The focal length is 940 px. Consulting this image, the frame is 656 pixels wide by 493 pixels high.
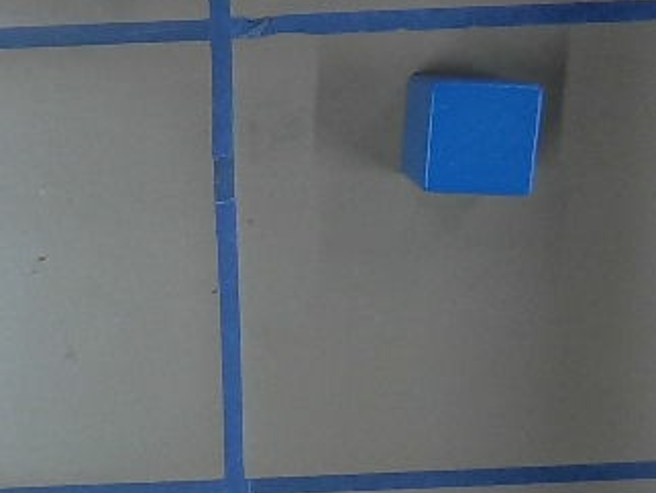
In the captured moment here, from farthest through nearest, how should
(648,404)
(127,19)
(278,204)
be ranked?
(648,404) → (278,204) → (127,19)

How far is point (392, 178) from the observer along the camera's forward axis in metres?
0.474

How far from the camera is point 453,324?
496mm

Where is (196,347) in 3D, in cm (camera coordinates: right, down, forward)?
(-6.8, 5.2, 48.3)

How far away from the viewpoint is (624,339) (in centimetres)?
50.9

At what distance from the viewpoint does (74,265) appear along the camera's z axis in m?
0.465

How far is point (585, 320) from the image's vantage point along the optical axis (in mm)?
504

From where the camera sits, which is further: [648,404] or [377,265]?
[648,404]

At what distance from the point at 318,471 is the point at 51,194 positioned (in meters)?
0.203

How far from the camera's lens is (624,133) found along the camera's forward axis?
48.3 cm

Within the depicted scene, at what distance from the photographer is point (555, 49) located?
0.469 m

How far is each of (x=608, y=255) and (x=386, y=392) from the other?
5.21 inches

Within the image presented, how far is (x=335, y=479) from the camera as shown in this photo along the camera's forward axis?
50.9cm

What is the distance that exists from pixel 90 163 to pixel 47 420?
13.8 centimetres

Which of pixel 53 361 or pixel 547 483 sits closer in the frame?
pixel 53 361

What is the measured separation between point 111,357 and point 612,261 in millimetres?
261

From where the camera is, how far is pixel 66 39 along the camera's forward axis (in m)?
0.439

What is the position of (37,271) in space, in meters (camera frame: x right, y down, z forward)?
(-0.146, 0.013, 0.464)

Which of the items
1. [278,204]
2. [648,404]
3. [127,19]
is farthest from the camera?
[648,404]

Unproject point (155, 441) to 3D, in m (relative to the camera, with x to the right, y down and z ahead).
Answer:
(-0.091, 0.103, 0.493)

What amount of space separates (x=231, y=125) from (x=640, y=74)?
0.201 metres

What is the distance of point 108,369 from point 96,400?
0.018 metres

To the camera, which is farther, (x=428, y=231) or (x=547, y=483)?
(x=547, y=483)
